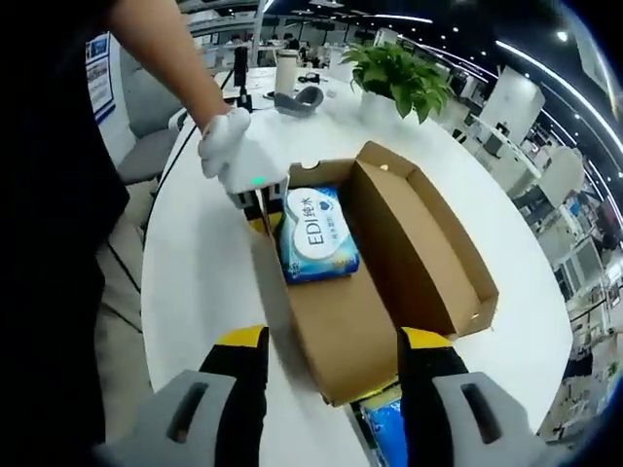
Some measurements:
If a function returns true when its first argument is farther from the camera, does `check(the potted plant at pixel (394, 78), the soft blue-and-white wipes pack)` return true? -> yes
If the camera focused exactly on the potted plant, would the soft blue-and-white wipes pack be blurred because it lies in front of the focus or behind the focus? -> in front of the focus
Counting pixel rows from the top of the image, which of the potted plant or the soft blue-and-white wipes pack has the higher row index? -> the soft blue-and-white wipes pack
